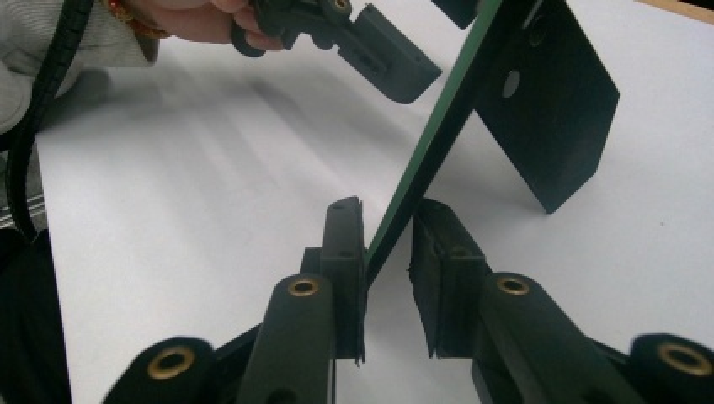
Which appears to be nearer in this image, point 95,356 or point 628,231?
point 95,356

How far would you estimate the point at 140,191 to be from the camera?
0.20 meters

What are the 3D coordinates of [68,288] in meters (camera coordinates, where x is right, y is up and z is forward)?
(-0.127, -0.038, 0.160)

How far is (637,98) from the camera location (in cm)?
24.5

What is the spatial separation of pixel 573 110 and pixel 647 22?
26.0 cm

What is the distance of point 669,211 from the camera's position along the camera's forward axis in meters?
0.18

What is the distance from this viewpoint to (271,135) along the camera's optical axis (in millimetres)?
223

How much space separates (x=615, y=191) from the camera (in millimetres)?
191

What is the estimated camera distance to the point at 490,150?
21.1 centimetres

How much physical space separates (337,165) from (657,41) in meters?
0.29

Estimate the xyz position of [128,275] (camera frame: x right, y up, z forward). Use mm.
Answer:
(-102, -32, 163)

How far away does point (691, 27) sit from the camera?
12.19 inches

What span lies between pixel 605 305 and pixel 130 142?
26.5cm

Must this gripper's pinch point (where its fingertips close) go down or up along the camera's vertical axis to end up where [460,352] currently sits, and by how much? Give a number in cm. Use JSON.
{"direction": "down", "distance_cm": 2.4}

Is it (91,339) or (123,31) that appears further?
(123,31)

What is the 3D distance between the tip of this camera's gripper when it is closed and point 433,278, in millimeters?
36

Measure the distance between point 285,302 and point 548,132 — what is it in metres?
0.13

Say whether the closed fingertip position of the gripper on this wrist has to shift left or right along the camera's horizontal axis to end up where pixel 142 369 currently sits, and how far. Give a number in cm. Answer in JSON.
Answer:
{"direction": "left", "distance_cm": 4.1}

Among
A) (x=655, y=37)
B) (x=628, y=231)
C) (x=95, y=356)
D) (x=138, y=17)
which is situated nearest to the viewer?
(x=95, y=356)

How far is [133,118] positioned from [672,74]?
379mm

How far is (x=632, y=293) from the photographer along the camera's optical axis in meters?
0.15

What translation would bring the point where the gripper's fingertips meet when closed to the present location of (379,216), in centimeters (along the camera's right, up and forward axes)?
(0.3, 0.2, 6.9)

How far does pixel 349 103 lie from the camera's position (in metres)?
0.24

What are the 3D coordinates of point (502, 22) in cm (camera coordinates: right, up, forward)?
(2.6, 3.2, 6.4)

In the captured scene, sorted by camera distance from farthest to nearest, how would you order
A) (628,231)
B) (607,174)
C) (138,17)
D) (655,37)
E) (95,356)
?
1. (655,37)
2. (138,17)
3. (607,174)
4. (628,231)
5. (95,356)

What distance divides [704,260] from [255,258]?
0.20m

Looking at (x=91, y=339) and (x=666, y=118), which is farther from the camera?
(x=666, y=118)
